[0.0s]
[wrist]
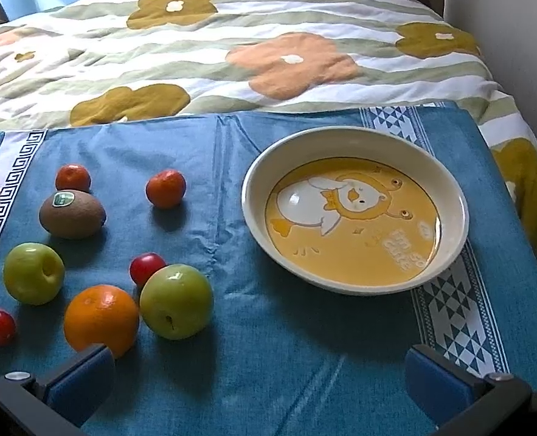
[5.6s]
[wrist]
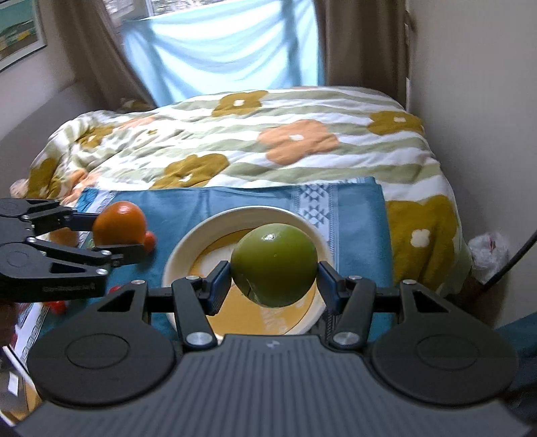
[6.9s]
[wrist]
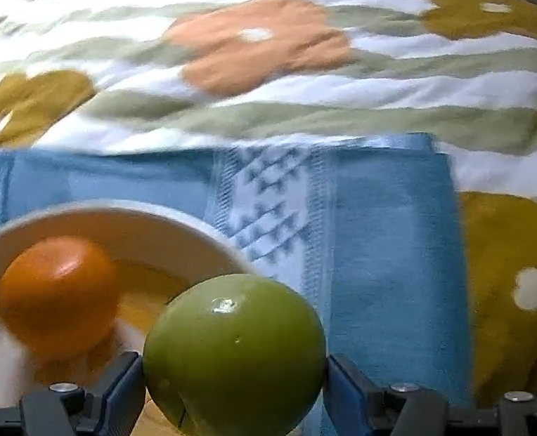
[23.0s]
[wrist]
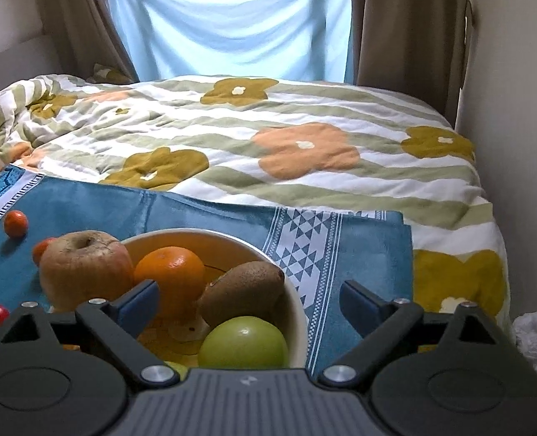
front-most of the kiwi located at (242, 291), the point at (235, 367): the point at (235, 367)
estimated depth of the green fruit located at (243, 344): 7 in
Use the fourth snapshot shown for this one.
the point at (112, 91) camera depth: 49 in
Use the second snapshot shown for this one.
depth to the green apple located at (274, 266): 5 in
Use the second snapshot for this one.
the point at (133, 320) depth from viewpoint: 2 in
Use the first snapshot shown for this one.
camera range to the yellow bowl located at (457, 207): 15 in
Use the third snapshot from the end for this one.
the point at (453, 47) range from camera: 24 in
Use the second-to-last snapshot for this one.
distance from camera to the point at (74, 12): 35 in
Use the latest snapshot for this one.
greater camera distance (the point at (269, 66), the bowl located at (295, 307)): the point at (269, 66)
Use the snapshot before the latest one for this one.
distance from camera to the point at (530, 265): 18 in
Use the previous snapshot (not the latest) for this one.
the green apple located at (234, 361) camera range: 5 in
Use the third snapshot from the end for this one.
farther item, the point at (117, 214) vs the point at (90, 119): the point at (90, 119)
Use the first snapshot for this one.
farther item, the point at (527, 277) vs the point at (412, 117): the point at (412, 117)
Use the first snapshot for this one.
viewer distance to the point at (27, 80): 39 in
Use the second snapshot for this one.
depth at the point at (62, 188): 34 in
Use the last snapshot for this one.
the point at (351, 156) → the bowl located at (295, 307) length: 25 in
